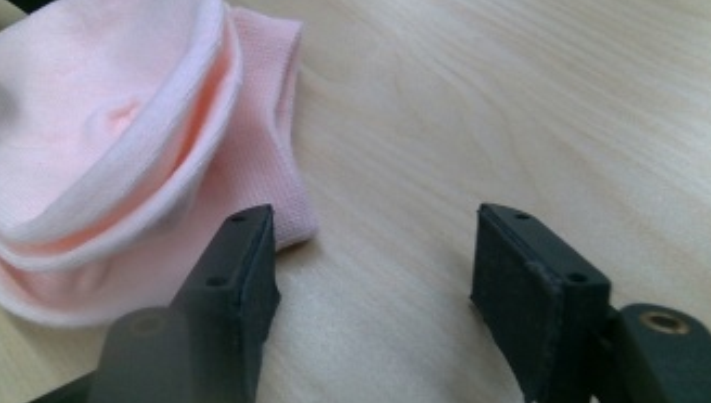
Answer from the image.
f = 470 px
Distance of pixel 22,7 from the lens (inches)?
5.7 in
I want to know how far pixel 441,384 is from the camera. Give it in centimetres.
10.0 cm
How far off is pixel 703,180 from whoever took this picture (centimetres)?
13.2 cm
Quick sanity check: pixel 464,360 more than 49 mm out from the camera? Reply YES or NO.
YES
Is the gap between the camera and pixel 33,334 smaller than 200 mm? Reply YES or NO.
YES
